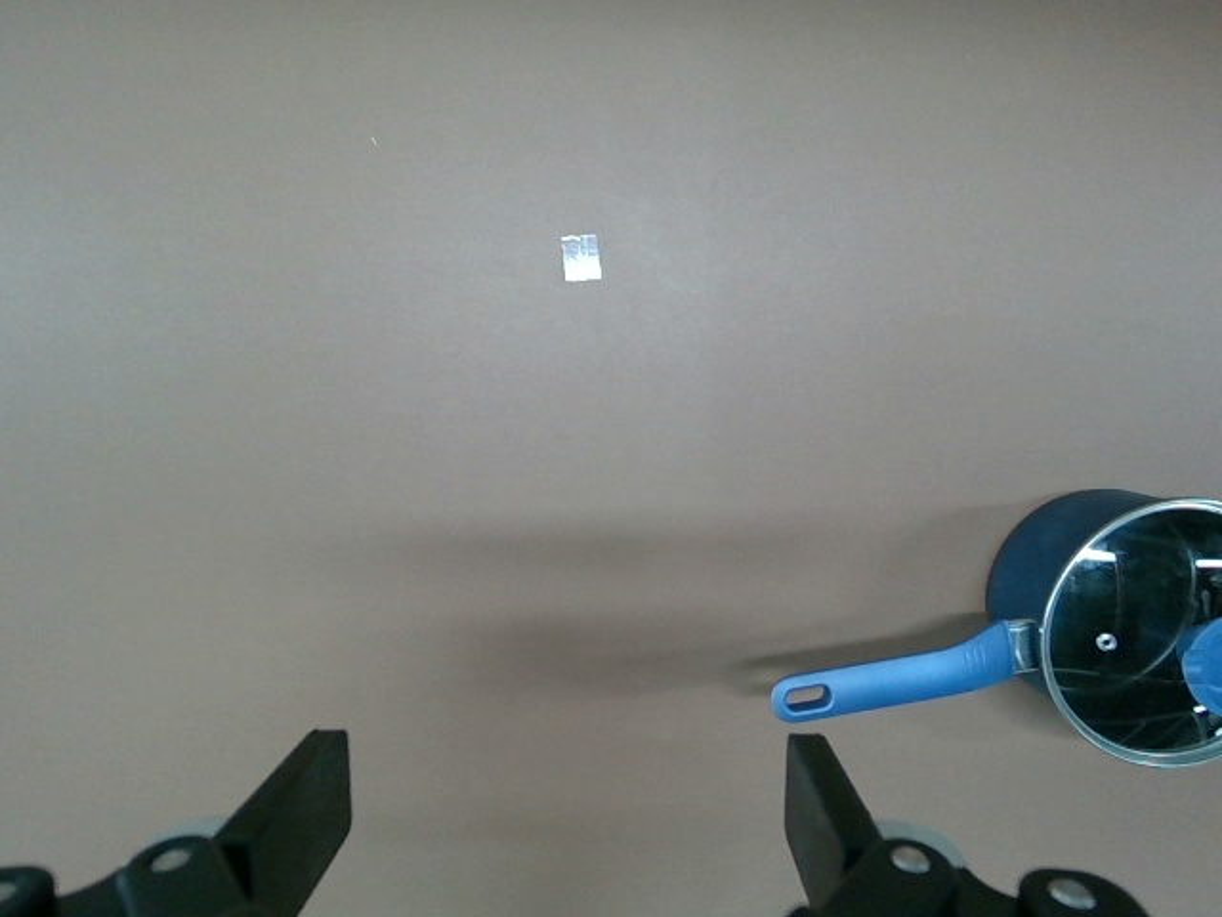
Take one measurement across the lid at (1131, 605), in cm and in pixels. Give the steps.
Real size ≈ 15.5 cm
Endpoints: (1131, 512), (1131, 759)
Size in pixels = 759 - 512 = 247 px
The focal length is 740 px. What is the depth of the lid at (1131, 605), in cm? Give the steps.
Distance from the camera = focal length × real size / size in pixels = 740 × 15.5 / 247 = 46.4 cm
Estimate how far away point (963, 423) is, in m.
0.52
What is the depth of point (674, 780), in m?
0.55
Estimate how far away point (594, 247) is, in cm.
50.9
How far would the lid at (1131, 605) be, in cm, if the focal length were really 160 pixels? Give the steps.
Distance from the camera = focal length × real size / size in pixels = 160 × 15.5 / 247 = 10.0 cm
